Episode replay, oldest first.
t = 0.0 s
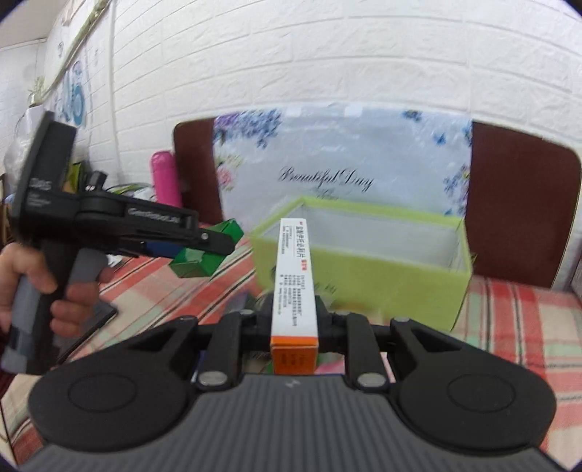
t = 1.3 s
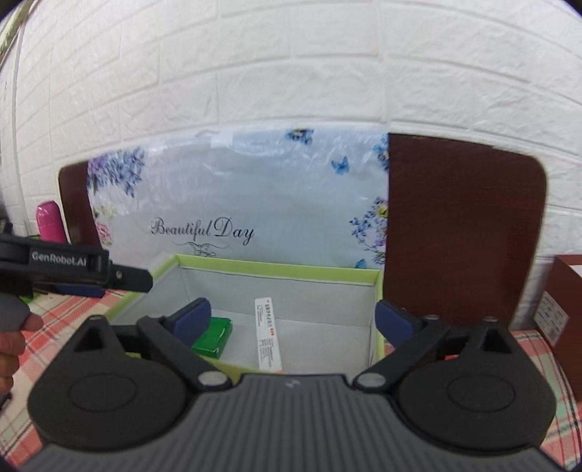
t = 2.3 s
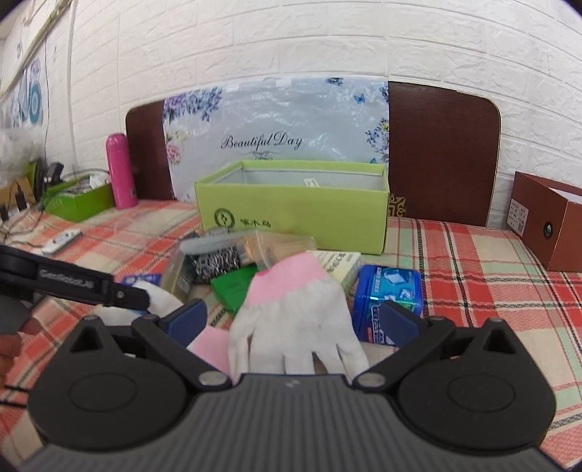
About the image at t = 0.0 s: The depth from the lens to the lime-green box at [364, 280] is 29.9 centimetres.
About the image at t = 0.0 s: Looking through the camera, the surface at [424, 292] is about 26.6 centimetres away.
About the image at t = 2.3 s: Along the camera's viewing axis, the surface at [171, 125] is 53.6 centimetres out.
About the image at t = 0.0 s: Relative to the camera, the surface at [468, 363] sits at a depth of 5.4 centimetres.
